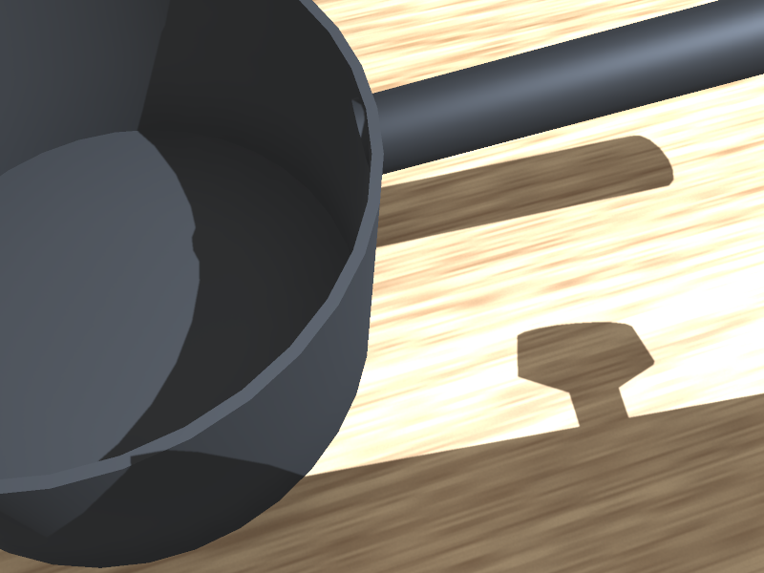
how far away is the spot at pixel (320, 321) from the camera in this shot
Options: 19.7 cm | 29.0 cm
19.7 cm
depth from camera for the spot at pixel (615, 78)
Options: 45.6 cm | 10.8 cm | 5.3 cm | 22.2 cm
22.2 cm
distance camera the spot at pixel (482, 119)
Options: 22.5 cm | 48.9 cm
22.5 cm
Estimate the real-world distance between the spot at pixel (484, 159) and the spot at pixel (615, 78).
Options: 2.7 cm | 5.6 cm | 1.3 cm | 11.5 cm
11.5 cm
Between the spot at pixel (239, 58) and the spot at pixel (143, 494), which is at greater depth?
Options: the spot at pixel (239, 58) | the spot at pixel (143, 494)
the spot at pixel (239, 58)
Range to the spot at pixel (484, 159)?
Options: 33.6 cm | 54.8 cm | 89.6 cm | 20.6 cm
33.6 cm
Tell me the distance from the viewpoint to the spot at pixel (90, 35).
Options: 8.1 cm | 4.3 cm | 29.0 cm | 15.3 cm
29.0 cm
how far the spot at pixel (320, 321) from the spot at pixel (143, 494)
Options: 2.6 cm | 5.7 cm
5.7 cm
